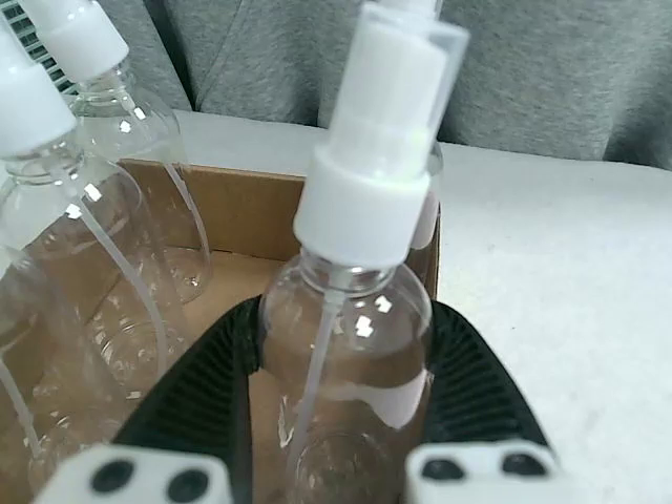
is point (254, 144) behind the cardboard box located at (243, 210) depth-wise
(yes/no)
Yes.

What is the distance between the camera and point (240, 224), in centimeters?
24.6 cm.

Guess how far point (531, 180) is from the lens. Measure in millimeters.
330 mm.

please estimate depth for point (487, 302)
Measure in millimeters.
243 mm.

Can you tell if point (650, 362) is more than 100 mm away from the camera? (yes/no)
Yes.

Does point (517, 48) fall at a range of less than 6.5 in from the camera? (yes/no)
No.

